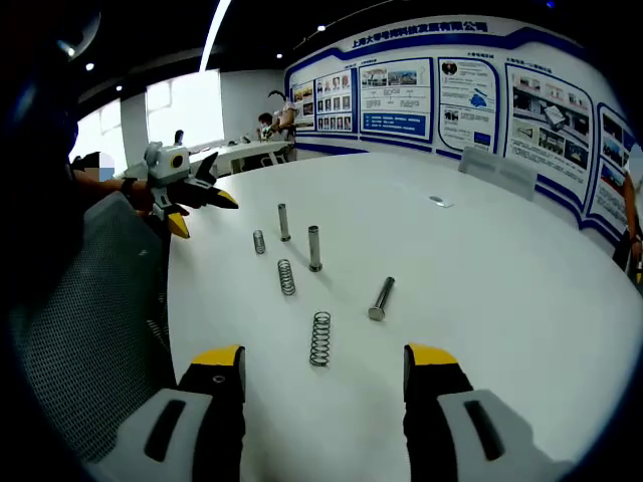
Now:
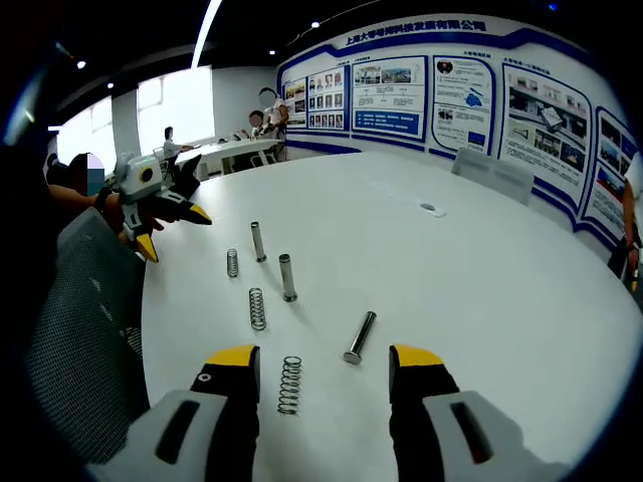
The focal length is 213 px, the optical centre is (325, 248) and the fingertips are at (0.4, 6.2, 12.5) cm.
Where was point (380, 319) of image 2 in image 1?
[398, 286]
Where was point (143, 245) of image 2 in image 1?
[174, 222]
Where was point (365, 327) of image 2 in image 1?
[386, 290]
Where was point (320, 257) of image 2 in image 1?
[341, 237]
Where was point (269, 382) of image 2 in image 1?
[299, 339]
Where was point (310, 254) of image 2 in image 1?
[332, 238]
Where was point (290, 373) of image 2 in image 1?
[321, 326]
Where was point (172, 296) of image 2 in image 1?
[199, 271]
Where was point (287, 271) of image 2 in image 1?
[315, 243]
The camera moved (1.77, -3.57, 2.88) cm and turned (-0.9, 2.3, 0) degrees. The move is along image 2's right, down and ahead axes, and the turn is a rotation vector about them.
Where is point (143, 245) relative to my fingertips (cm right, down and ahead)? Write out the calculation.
Same point in image 1: (174, 222)
Lens distortion: too large to triangulate
Estimated depth ~ 19.6 cm
Right of the camera ~ -23.1 cm
Down from the camera ~ -0.4 cm
Offset = (right, down, depth) - fingertips = (-23.1, -0.4, 19.6) - (0.4, 6.2, 12.5) = (-23.5, -6.6, 7.1) cm
Between the fingers? no
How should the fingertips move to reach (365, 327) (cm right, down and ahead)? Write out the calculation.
Same point in image 1: (386, 290)
Lens distortion: too large to triangulate
Estimated depth ~ 18.9 cm
Right of the camera ~ 3.8 cm
Down from the camera ~ 7.5 cm
Offset = (right, down, depth) - fingertips = (3.8, 7.5, 18.9) - (0.4, 6.2, 12.5) = (3.4, 1.3, 6.4) cm
Between the fingers? no
